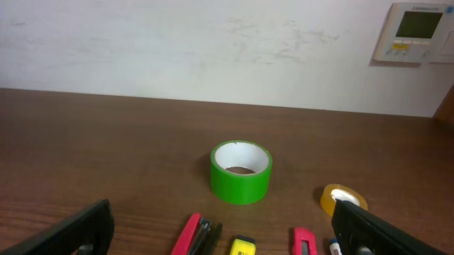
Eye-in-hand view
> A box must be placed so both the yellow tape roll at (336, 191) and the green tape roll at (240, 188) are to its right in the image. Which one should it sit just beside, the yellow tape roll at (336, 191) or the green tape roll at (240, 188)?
the green tape roll
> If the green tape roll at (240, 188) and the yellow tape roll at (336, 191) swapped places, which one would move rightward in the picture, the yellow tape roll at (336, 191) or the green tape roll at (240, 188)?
the green tape roll
